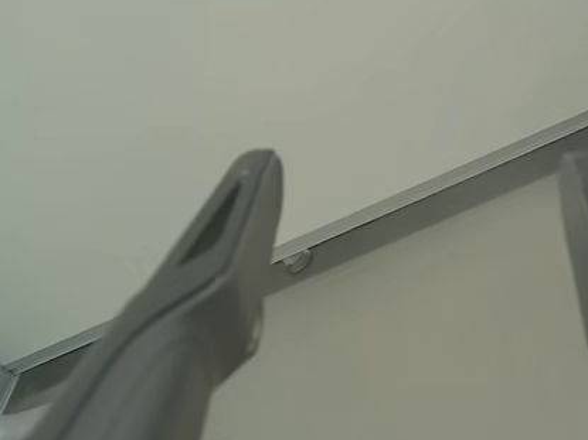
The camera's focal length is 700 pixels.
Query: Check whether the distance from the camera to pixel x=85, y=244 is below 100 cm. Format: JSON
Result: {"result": true}
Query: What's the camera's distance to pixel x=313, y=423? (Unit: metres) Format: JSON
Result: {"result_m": 0.739}
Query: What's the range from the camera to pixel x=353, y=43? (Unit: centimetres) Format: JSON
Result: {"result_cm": 66.4}
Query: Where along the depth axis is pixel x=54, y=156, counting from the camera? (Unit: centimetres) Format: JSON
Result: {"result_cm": 75.9}
